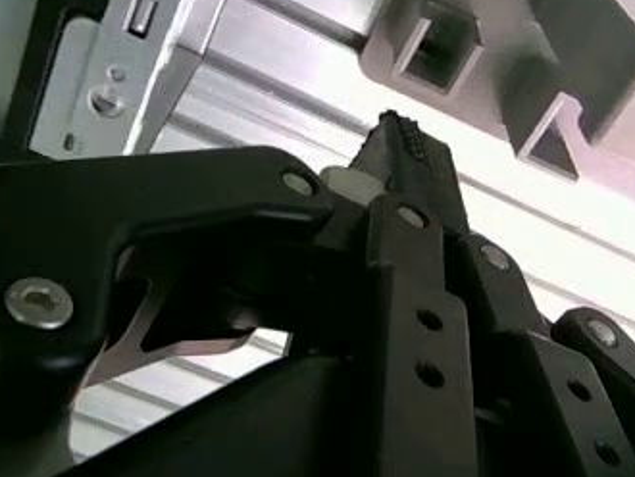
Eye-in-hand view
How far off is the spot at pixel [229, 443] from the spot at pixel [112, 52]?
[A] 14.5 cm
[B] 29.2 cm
A
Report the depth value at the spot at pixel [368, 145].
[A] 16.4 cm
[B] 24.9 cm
A
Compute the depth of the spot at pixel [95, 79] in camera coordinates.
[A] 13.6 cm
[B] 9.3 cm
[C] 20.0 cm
C
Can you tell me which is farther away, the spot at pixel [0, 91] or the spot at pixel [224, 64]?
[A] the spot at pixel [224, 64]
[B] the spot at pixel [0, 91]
A
